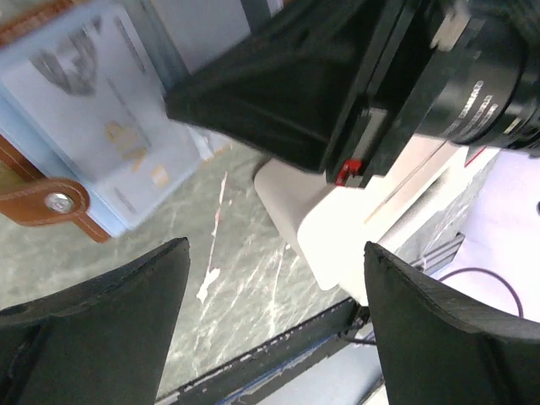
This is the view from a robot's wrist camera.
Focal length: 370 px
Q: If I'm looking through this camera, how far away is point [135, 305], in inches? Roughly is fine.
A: Approx. 4 inches
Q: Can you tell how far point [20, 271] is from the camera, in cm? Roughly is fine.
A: Approx. 18 centimetres
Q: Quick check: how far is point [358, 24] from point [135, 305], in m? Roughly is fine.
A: Approx. 0.11 metres
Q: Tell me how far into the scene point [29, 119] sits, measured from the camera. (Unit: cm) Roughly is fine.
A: Approx. 14 centimetres
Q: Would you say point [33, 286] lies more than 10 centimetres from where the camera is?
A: Yes
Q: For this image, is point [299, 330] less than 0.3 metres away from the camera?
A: No
